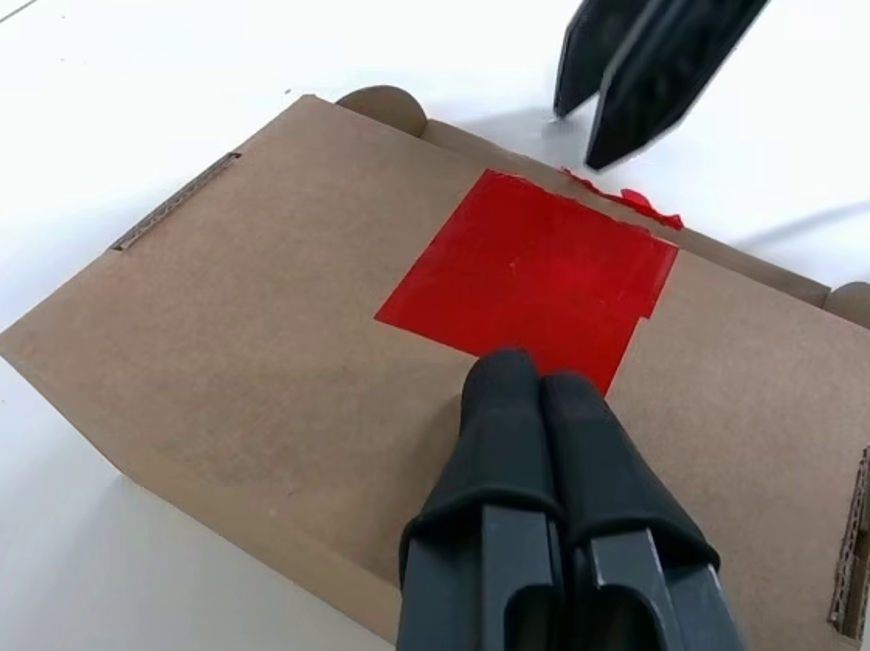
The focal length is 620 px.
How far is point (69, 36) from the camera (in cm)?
25.9
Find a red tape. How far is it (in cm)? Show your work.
Position in the image: (531, 276)
Edges: (430, 242), (637, 326)
Apparent size = sqrt((637 - 430)^2 + (326 - 242)^2) = 223 px
Actual size: about 4.6 cm
Distance from the camera = focal length * actual size / apparent size = 620 * 4.6 / 223 = 12.8 cm
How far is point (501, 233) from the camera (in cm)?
13.1
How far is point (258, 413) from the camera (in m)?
0.101
